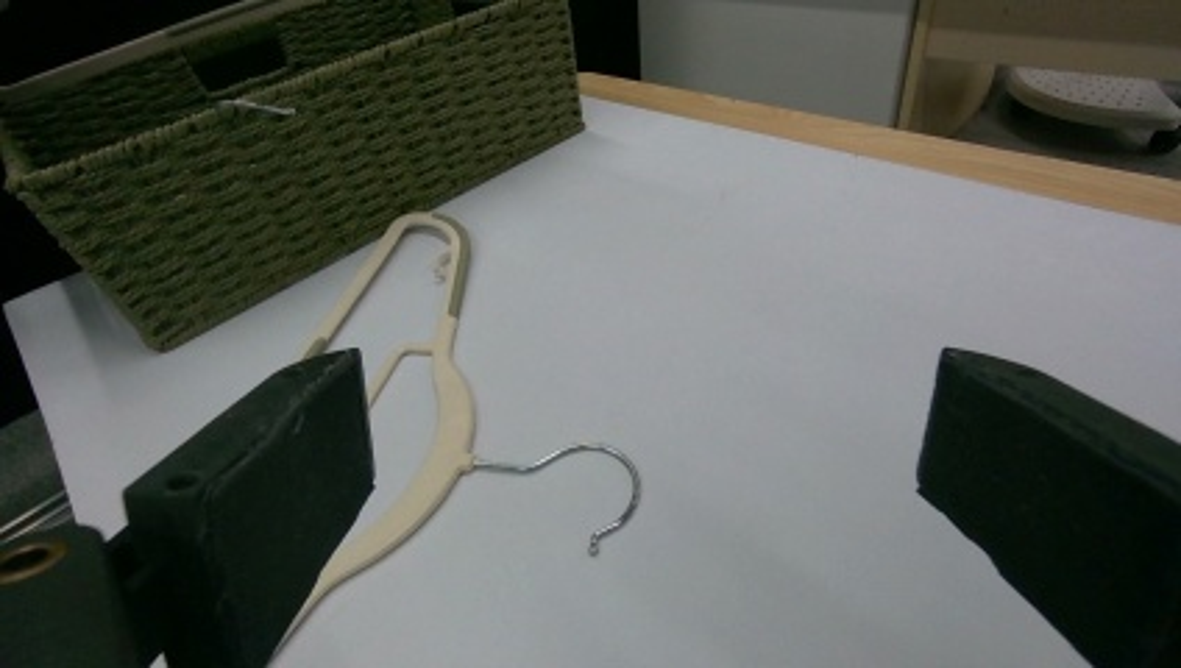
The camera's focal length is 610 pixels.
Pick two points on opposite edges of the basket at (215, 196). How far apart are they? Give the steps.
Actual size: about 36.7 cm
Opposite edges: (53, 233), (574, 69)
Apparent size = sqrt((574 - 53)^2 + (233 - 69)^2) = 546 px
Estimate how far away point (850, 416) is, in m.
0.263
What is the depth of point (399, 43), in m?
0.402
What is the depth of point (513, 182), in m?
0.484
